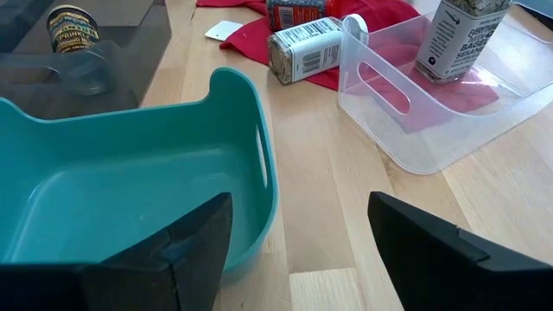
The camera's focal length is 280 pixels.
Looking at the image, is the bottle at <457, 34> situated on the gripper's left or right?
right
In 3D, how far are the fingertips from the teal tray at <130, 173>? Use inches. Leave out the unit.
8
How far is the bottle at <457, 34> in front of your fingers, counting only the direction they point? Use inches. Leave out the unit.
7
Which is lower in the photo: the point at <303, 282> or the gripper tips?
the point at <303, 282>
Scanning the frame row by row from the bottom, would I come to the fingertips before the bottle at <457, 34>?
yes
